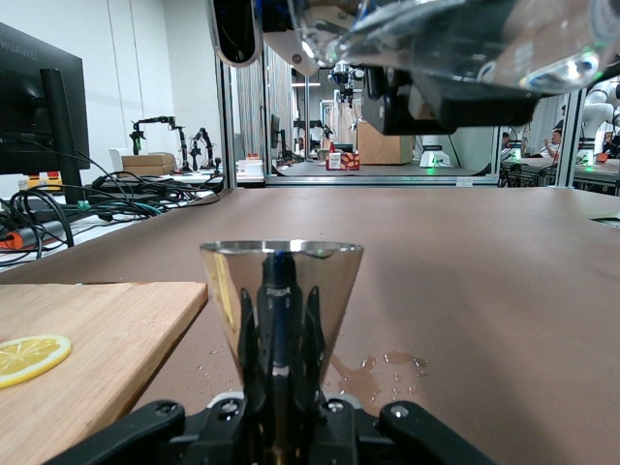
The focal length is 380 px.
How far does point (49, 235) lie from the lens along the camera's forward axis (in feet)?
2.062

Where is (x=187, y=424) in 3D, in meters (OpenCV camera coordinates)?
(-0.037, 0.056, 0.111)

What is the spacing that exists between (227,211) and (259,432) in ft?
2.741

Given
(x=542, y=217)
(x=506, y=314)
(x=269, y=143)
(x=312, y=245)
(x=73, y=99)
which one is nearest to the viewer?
(x=312, y=245)

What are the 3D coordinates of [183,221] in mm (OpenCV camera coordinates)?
(-274, -32, 792)

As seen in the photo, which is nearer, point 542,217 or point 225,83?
point 542,217

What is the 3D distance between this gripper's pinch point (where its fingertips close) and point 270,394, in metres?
0.062

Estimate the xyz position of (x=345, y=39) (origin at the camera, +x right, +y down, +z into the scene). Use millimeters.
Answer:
(15, -91, 172)

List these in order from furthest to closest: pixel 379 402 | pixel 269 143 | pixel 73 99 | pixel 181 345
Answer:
pixel 269 143
pixel 73 99
pixel 181 345
pixel 379 402

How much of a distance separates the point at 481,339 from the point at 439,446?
21.9 centimetres

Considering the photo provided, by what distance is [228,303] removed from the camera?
4.16 inches

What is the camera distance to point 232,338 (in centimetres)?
10.9

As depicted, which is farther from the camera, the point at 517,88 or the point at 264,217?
the point at 264,217

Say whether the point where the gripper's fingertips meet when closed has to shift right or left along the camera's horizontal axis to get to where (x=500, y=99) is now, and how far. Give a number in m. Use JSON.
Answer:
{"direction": "right", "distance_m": 0.086}

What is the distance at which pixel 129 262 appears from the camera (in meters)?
0.508

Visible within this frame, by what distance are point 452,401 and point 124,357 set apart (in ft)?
0.684

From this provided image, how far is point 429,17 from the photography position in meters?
0.140

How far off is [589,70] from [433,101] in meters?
0.054

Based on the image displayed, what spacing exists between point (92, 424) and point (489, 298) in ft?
1.118

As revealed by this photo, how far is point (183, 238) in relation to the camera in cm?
63.3

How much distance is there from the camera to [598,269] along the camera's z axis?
0.448 metres

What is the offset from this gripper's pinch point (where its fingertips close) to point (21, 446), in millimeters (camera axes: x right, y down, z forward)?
(-124, 34, 8)

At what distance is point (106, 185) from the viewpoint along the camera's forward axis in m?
1.094

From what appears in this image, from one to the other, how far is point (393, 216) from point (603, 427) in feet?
2.027

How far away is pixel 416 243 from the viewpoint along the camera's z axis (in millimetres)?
580

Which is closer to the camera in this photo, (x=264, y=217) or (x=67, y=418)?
(x=67, y=418)

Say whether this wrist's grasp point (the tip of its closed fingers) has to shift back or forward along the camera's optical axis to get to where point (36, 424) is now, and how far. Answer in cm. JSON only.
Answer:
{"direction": "forward", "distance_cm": 2.0}
